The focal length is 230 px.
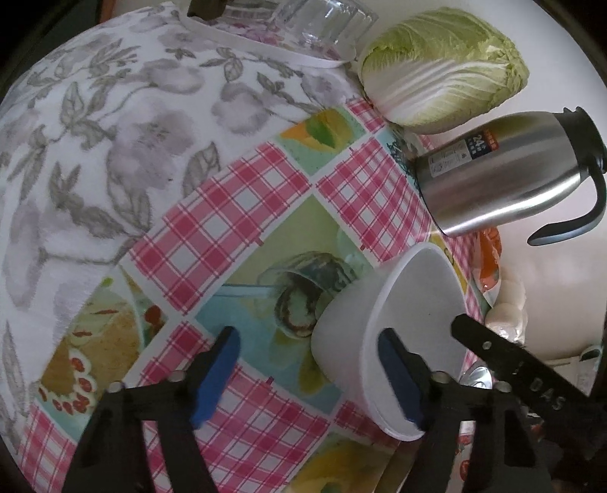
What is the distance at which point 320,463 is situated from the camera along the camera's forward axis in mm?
132

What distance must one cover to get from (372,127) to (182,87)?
0.20m

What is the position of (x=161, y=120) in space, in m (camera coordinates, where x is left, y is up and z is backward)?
(0.101, 0.101, -0.114)

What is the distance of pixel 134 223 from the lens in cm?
10.2

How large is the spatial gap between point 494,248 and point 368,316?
34.0 centimetres

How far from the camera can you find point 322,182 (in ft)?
0.56

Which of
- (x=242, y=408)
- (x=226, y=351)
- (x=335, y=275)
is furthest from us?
(x=335, y=275)

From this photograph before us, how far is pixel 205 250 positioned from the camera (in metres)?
0.12

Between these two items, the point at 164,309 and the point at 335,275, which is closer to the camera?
the point at 164,309

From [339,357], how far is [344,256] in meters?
0.08

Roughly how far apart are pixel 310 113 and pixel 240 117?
71mm

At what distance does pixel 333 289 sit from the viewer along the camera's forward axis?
6.36 inches

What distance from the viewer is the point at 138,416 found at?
52 millimetres

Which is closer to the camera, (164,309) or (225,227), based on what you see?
(164,309)

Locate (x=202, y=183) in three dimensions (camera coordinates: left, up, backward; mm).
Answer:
(64, 51, -126)

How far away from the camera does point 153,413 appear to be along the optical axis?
5.3 cm

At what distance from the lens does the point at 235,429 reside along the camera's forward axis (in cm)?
11.0
